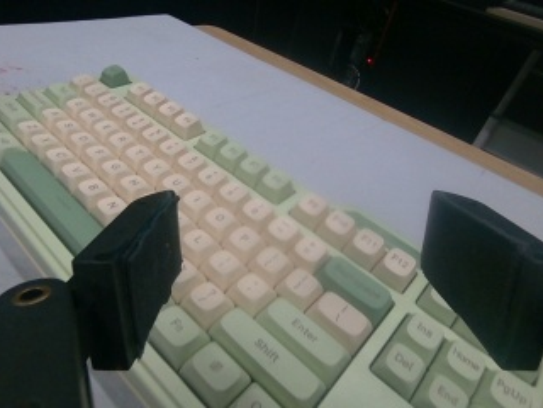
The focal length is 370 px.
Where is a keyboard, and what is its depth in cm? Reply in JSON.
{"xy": [306, 320], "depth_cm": 16.0}
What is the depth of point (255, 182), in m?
0.226
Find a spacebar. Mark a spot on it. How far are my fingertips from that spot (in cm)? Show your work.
Where the fingertips would meet: at (298, 216), depth ≈ 11.0 cm
Spacebar: at (67, 216), depth ≈ 18.2 cm
Forward = object depth − fingertip depth = 18.2 − 11.0 = 7.2 cm
Right of the fingertips ≈ -11.0 cm
Down from the fingertips ≈ 0.3 cm
Distance = √(forward² + right² + down²) = √(7.2² + (-11.0)² + 0.3²) = 13.2 cm
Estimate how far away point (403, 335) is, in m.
0.161
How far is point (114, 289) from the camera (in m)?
0.064
